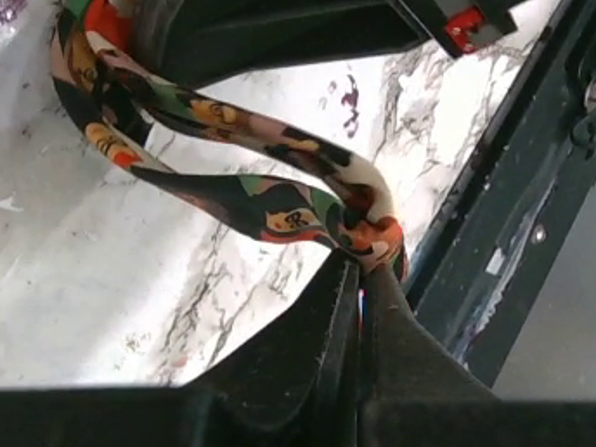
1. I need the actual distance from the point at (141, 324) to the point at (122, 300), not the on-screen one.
1.2 centimetres
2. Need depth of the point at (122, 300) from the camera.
21.8 centimetres
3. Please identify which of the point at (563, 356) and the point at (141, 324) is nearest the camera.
The point at (141, 324)
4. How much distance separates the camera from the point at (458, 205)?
34.9 centimetres
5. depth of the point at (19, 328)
19.7 centimetres
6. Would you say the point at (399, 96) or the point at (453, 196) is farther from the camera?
The point at (453, 196)
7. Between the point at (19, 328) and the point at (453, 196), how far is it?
21.6 centimetres
